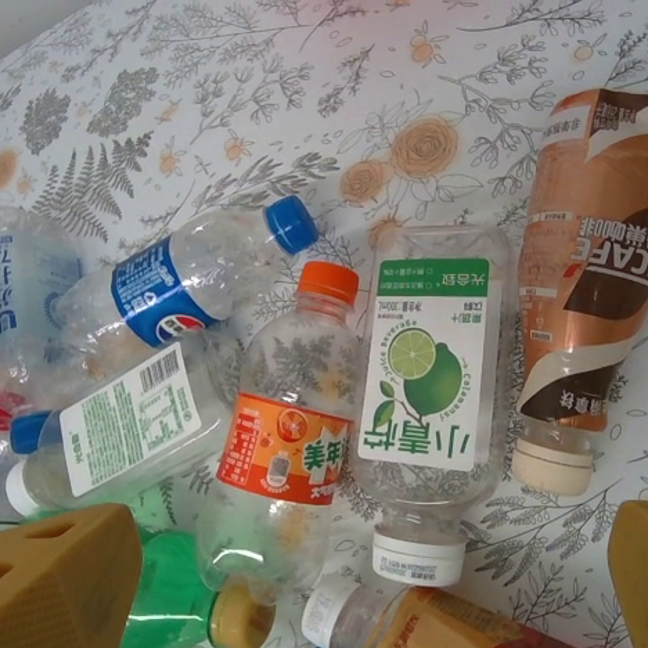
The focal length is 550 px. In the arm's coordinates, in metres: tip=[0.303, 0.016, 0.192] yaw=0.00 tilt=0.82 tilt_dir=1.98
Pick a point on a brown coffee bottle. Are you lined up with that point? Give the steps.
Brown coffee bottle: pixel (591, 265)
Spot straight below the gripper: (525, 503)
Gap right in the picture ≈ 0.040 m
Gap up in the picture ≈ 0.089 m
Picture right, in the arm's axes = (cos(yaw), sin(yaw)) = (cos(0.00), sin(0.00)) = (1.000, 0.000)
Picture up, in the arm's axes = (-sin(yaw), cos(yaw)) = (0.000, 1.000)
Move = gap right × picture right + gap up × picture up = 0.040 × (1.000, 0.000) + 0.089 × (0.000, 1.000) = (0.040, 0.089) m
New position = tip + move = (0.303, 0.016) + (0.040, 0.089) = (0.343, 0.105) m
Length of the move = √(0.040² + 0.089²) = 0.098 m
Lined up (within 0.02 m)? 0.098 ≥ 0.02, so no
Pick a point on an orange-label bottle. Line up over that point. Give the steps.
Orange-label bottle: pixel (290, 443)
Spot straight below the gripper: (525, 503)
Gap right in the picture ≈ -0.092 m
Gap up in the picture ≈ 0.026 m
Picture right, in the arm's axes = (cos(yaw), sin(yaw)) = (cos(0.00), sin(0.00)) = (1.000, 0.000)
Picture up, in the arm's axes = (-sin(yaw), cos(yaw)) = (0.000, 1.000)
Move = gap right × picture right + gap up × picture up = -0.092 × (1.000, 0.000) + 0.026 × (0.000, 1.000) = (-0.092, 0.026) m
New position = tip + move = (0.303, 0.016) + (-0.092, 0.026) = (0.211, 0.042) m
Length of the move = √((-0.092)² + 0.026²) = 0.096 m
Already lined up (within 0.02 m)? 0.096 ≥ 0.02, so no
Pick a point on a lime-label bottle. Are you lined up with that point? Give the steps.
Lime-label bottle: pixel (424, 381)
Spot straight below the gripper: (525, 503)
Gap right in the picture ≈ -0.033 m
Gap up in the picture ≈ 0.052 m
Picture right, in the arm's axes = (cos(yaw), sin(yaw)) = (cos(0.00), sin(0.00)) = (1.000, 0.000)
Picture up, in the arm's axes = (-sin(yaw), cos(yaw)) = (0.000, 1.000)
Move = gap right × picture right + gap up × picture up = -0.033 × (1.000, 0.000) + 0.052 × (0.000, 1.000) = (-0.033, 0.052) m
New position = tip + move = (0.303, 0.016) + (-0.033, 0.052) = (0.270, 0.068) m
Length of the move = √((-0.033)² + 0.052²) = 0.062 m
Lined up (within 0.02 m)? 0.062 ≥ 0.02, so no
